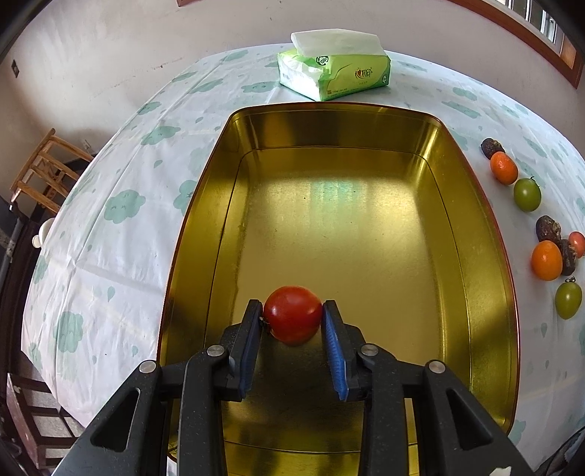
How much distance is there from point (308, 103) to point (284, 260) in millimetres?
123

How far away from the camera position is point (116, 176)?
228 millimetres

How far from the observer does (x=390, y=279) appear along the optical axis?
0.139 m

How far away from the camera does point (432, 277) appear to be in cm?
13.6

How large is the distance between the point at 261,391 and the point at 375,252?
0.114 m

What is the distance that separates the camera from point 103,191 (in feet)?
0.715

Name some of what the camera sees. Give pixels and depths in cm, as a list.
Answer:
- red tomato (292, 314): 10.5 cm
- gold tin (480, 233): 10.9 cm
- cloth-covered worktop (106, 226): 18.7 cm
- tissue pack (333, 64): 21.0 cm

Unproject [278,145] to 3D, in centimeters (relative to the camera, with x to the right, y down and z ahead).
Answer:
(-1.2, -8.4, 19.7)

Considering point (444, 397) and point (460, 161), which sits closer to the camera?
point (444, 397)

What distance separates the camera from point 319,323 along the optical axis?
11.3cm

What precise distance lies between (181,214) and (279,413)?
0.548ft

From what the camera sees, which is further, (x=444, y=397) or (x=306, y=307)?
(x=306, y=307)

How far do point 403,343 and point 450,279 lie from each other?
0.190ft

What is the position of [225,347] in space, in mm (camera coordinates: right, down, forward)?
(-26, 43, 80)

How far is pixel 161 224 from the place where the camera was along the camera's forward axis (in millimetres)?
177

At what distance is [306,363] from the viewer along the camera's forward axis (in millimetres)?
118

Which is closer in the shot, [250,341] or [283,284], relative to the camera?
[250,341]

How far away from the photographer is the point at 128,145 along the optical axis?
0.859 ft
